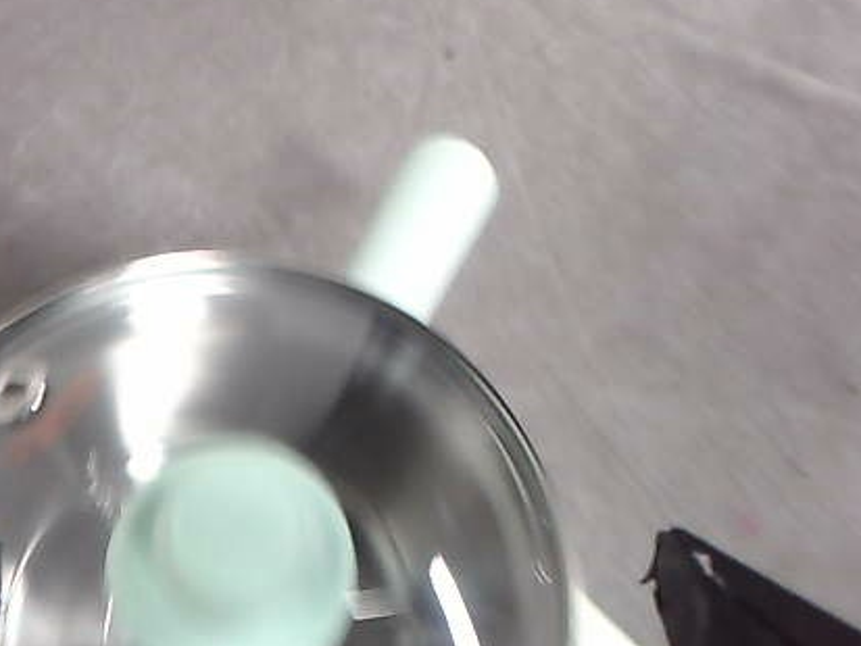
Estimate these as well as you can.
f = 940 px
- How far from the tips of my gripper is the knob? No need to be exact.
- 50 millimeters
